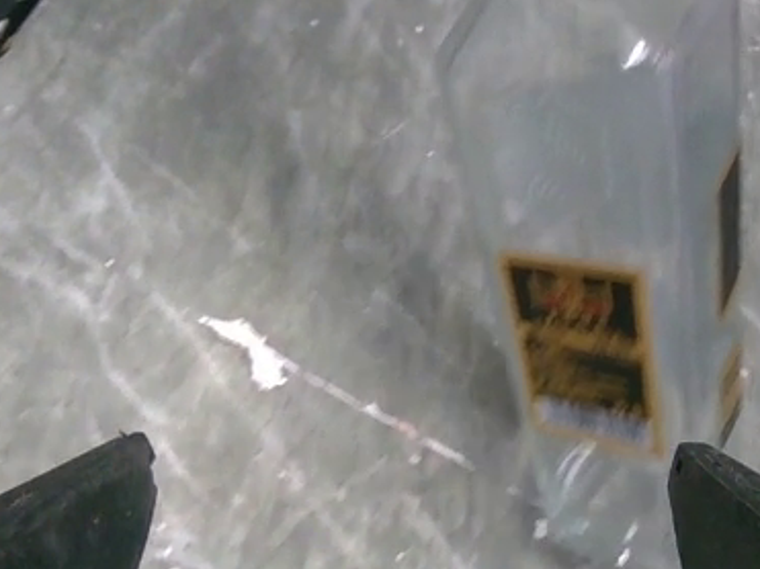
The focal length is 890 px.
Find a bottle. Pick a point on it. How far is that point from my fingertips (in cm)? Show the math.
Where the fingertips would meet: pixel (405, 464), depth ≈ 14.9 cm
Bottle: pixel (588, 50), depth ≈ 20.9 cm
Forward = object depth - fingertip depth = 20.9 - 14.9 = 6.0 cm
Right of the fingertips ≈ 4.1 cm
Down from the fingertips ≈ -9.0 cm
Total distance = √(forward² + right² + down²) = √(6.0² + 4.1² + (-9.0)²) = 11.6 cm
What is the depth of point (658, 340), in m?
0.249
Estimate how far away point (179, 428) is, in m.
0.305
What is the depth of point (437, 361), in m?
0.348
